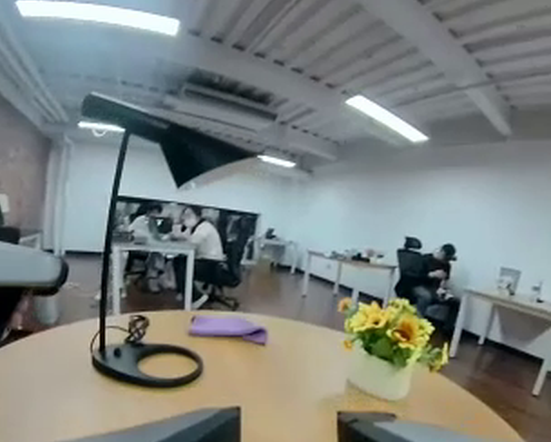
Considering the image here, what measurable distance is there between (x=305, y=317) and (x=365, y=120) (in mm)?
2835

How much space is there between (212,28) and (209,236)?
2095 millimetres

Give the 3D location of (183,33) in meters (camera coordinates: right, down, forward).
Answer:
(-0.924, -1.940, 2.577)

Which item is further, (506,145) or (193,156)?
(506,145)

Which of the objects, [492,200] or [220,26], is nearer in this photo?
[220,26]

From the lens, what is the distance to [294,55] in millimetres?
2864

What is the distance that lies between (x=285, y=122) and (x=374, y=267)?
9.965ft

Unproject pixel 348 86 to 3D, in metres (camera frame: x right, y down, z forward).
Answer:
(0.888, -1.712, 3.308)

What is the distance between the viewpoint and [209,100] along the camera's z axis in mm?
3634

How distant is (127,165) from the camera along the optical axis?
555.5 centimetres

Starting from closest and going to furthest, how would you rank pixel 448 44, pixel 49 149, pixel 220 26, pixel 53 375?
1. pixel 53 375
2. pixel 448 44
3. pixel 220 26
4. pixel 49 149

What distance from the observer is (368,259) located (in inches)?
133.01

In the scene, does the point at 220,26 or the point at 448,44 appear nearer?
the point at 448,44

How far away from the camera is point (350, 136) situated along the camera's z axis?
16.631 ft

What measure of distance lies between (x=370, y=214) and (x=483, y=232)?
194.5 cm

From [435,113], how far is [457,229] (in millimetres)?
1610

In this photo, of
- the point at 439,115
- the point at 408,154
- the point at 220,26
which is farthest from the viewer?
the point at 408,154

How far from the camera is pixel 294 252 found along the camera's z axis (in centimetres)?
634.3

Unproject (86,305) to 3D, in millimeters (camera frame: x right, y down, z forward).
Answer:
(-2084, 834, 2570)

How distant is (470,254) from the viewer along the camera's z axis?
303.0cm

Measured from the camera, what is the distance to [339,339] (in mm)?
670

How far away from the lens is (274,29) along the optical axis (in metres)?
2.483

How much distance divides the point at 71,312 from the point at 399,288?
3879 mm
